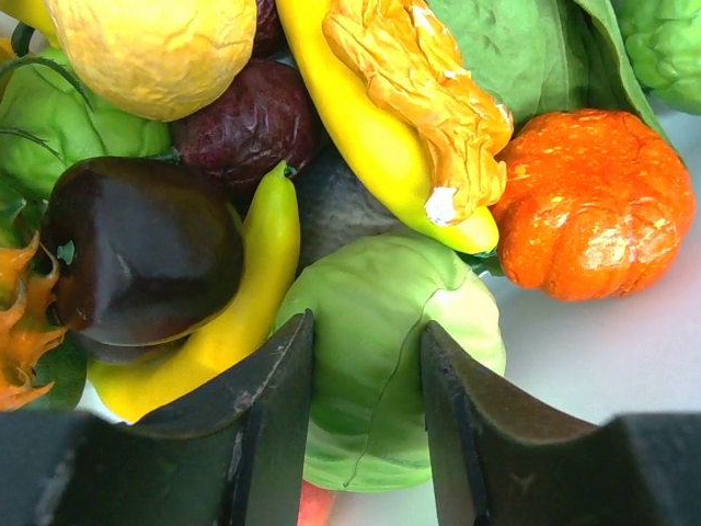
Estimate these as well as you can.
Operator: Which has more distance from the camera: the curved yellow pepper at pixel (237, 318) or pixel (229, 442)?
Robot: I'd go with the curved yellow pepper at pixel (237, 318).
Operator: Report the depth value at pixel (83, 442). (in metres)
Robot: It's roughly 0.039 metres from the lens.
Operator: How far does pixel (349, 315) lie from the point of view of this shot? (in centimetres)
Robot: Roughly 14.0 centimetres.
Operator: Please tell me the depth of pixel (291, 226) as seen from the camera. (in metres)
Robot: Maybe 0.192 metres.
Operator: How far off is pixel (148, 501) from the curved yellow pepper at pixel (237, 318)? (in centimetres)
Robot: Around 14.3 centimetres, point to point.
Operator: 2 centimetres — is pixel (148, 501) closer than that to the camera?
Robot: No.
